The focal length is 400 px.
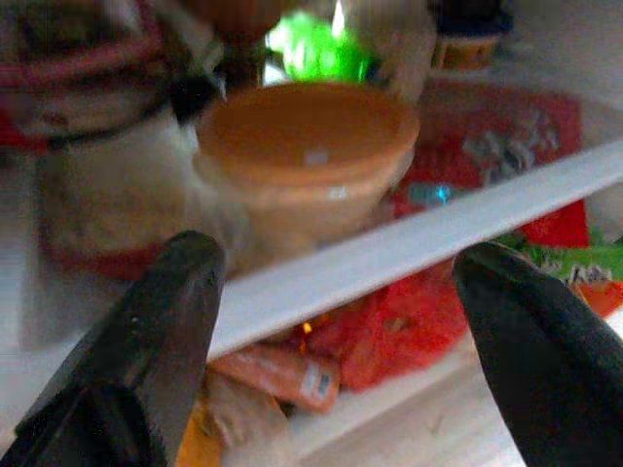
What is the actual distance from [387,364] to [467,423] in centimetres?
37.8

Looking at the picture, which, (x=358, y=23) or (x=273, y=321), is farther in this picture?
(x=358, y=23)

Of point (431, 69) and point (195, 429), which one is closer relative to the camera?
point (195, 429)

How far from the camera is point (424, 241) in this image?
9.62 inches

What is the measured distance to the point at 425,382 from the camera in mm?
412

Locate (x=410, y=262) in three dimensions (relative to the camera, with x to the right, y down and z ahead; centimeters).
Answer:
(5.6, 1.7, 23.5)

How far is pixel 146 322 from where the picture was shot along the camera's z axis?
0.207 ft

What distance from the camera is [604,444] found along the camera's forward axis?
2.25 inches

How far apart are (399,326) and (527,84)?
311 mm

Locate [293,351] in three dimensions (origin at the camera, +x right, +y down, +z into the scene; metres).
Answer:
(-0.021, 0.108, 0.363)

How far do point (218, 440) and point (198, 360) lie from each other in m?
0.30

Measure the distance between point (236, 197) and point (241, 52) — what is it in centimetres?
22.3

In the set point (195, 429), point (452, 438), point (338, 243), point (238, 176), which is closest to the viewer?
point (238, 176)

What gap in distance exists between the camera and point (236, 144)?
20.9cm

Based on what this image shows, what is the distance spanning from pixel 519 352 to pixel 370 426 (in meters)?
0.39

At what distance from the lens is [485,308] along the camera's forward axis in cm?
8.6

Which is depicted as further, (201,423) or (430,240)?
(201,423)

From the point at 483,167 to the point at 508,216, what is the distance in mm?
146

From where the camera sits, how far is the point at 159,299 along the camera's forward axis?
0.07 meters

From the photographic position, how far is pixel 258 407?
35.5 centimetres

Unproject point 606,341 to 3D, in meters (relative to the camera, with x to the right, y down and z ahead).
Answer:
(0.046, 0.017, 0.062)

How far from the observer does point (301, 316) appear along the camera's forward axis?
0.21 m

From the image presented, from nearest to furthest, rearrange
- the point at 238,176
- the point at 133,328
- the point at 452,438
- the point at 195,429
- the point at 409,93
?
the point at 133,328, the point at 238,176, the point at 195,429, the point at 409,93, the point at 452,438
